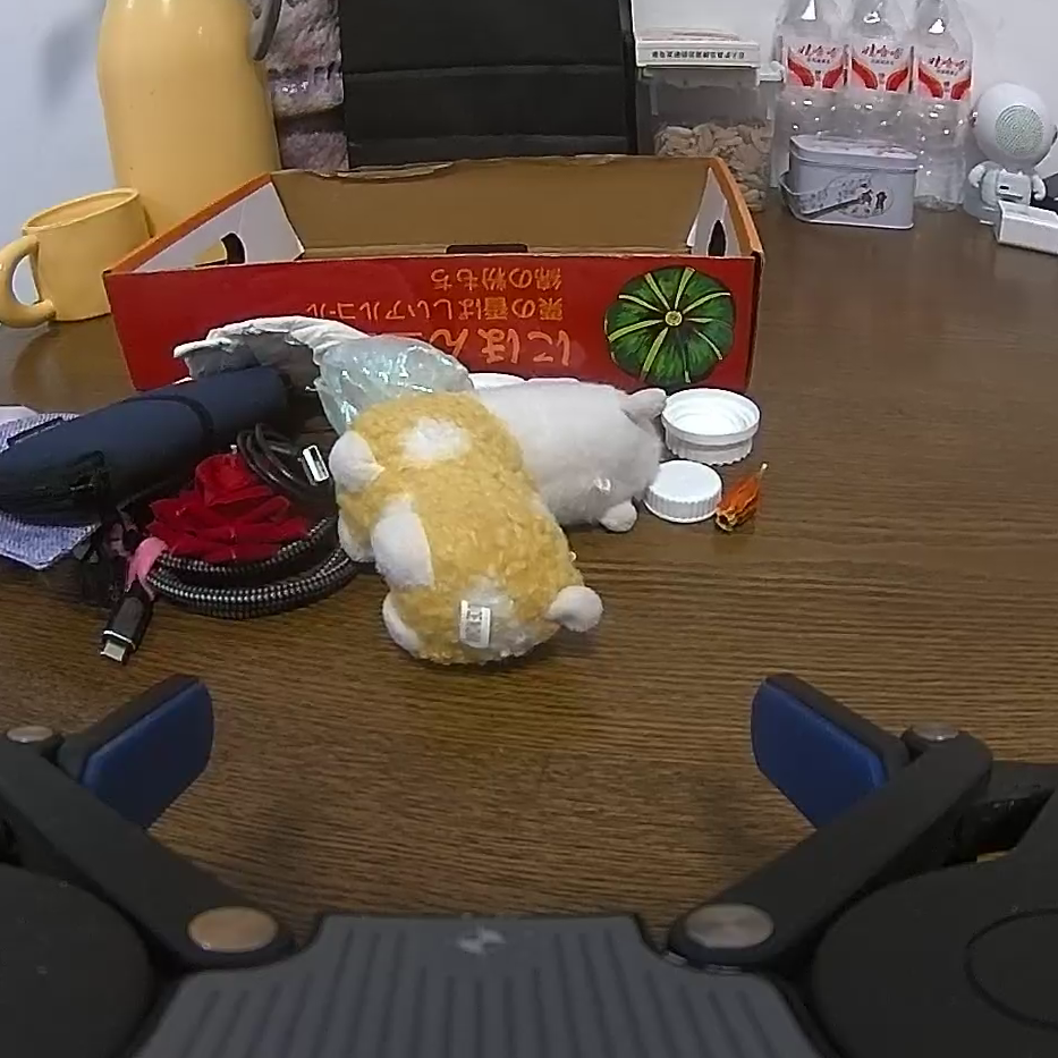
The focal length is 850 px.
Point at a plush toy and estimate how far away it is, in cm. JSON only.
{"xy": [440, 502], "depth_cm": 24.0}
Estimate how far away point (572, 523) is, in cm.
30.2
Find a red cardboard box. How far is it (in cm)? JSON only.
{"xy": [541, 268], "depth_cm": 36.9}
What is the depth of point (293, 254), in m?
0.612
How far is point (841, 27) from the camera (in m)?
0.645
